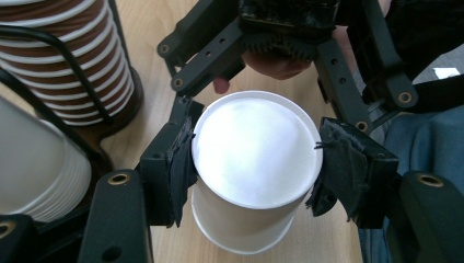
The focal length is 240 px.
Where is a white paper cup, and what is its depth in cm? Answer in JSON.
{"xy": [258, 159], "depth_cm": 8.8}
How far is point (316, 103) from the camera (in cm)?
29.9
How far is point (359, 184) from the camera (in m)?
0.073
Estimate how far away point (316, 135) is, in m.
0.092
